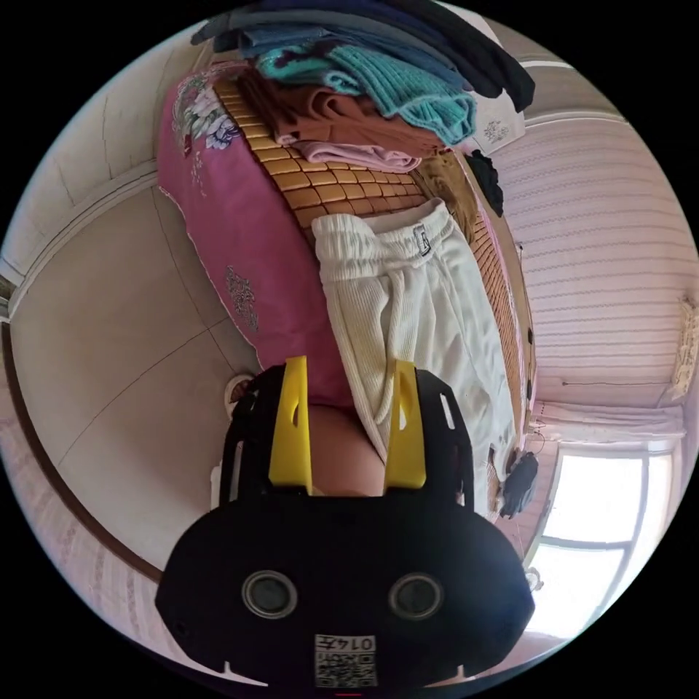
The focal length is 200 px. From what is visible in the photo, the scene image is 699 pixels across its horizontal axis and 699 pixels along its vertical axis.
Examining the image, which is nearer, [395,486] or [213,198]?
[395,486]

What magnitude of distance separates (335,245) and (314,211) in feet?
0.179

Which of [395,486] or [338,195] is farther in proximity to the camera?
[338,195]

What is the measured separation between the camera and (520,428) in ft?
3.128

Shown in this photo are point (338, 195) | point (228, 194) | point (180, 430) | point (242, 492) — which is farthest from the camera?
point (180, 430)

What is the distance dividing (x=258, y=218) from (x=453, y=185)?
1.558 feet

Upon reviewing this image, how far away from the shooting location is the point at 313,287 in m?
0.177

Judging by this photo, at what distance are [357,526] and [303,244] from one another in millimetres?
193

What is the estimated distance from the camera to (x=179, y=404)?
437 mm

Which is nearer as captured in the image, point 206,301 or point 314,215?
point 314,215

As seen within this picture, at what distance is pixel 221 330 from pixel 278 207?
0.479 metres

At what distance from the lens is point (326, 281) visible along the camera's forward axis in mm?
158

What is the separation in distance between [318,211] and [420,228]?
132 mm

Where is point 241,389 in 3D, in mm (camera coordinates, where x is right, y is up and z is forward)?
(-301, -92, 511)

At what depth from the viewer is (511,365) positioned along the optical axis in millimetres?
666

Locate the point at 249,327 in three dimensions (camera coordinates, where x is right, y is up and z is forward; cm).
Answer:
(-15.4, 4.4, 28.7)

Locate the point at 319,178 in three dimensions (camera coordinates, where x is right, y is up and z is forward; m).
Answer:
(-0.034, 0.187, 0.166)

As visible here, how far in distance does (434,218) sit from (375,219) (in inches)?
4.13

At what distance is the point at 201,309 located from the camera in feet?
1.568

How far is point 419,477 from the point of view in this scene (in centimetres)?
6.0

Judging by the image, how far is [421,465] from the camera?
6.3 centimetres

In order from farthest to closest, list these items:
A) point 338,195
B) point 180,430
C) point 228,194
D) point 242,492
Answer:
point 180,430 > point 338,195 > point 228,194 > point 242,492

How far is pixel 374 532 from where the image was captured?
1.65 inches
